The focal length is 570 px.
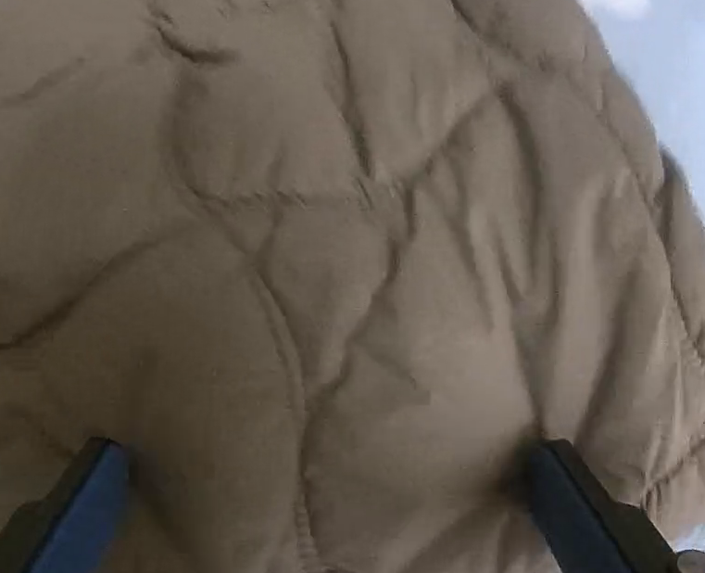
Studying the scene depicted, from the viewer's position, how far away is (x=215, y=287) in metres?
0.122

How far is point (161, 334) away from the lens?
0.118m

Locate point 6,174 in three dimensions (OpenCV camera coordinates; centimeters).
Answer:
(-9.6, -3.1, 13.6)

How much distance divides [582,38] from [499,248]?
0.073 meters

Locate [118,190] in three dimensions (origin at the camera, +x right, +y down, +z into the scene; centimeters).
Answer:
(-5.7, -2.3, 12.9)

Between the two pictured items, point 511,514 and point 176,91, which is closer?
point 511,514

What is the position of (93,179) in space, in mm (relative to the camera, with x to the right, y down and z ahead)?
(-65, -27, 130)

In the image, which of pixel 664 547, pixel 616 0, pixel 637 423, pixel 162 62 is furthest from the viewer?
pixel 616 0

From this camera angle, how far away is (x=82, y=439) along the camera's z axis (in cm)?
11.3

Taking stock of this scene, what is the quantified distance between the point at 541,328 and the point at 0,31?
8.41 inches

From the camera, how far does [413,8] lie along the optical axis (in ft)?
0.495

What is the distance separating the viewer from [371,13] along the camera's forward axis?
0.151 meters

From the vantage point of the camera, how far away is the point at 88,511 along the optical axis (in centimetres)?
8.7

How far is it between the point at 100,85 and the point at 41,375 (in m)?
0.083

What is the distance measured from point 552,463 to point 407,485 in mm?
28

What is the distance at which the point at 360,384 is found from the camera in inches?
4.45

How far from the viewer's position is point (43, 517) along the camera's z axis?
77 millimetres

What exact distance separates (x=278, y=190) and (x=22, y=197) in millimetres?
70

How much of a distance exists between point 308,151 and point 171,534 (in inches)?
3.61

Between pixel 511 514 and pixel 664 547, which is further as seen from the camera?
pixel 511 514

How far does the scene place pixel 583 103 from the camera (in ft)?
0.413

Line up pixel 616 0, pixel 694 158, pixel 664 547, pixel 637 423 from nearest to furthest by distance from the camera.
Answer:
pixel 664 547 → pixel 637 423 → pixel 694 158 → pixel 616 0

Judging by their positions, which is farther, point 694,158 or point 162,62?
point 694,158
